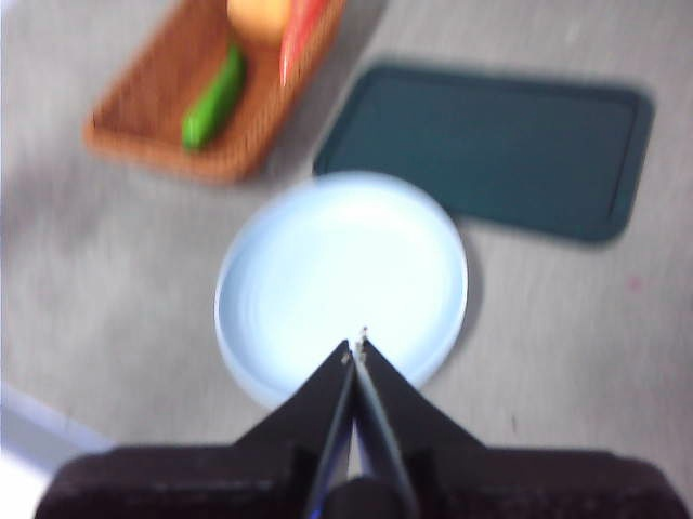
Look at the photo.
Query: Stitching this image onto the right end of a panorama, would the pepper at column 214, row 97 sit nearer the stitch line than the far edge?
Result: Yes.
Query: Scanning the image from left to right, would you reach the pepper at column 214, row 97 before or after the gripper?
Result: Before.
